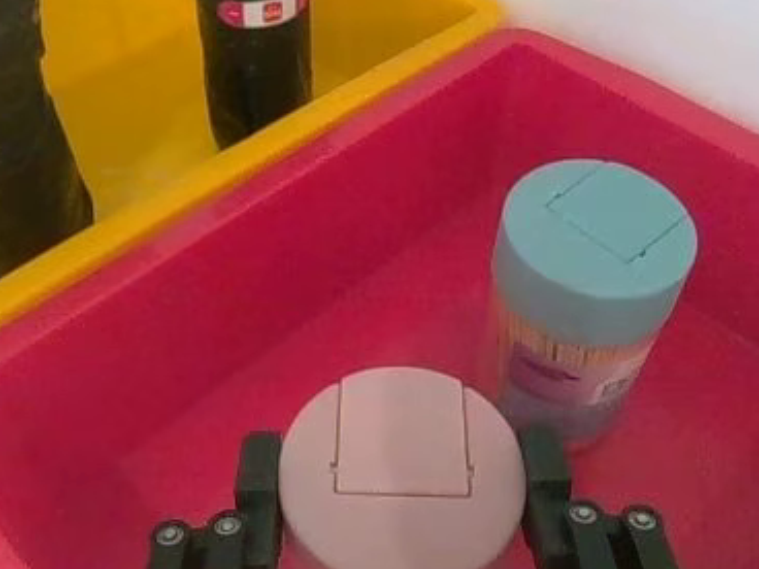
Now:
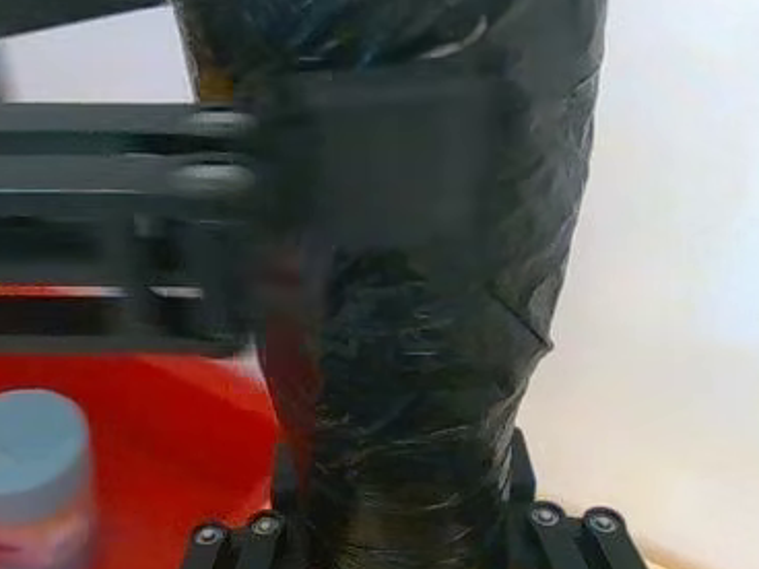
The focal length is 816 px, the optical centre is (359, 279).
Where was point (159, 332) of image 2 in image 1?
on the gripper
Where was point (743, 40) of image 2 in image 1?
out of view
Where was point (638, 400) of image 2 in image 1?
out of view
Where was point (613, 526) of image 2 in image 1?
on the gripper
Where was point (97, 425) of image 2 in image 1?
hidden
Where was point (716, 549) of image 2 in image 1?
out of view
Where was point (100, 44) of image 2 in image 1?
out of view
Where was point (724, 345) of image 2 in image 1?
out of view
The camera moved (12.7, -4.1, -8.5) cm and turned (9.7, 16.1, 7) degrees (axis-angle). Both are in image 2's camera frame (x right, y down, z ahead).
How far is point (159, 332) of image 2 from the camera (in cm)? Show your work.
In image 1: it moves with the camera, so can't triangulate
Depth by eye ≈ 8.6 cm
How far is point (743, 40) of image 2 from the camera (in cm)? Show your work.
In image 1: out of view, so can't triangulate
Depth by eye ≈ 20.7 cm
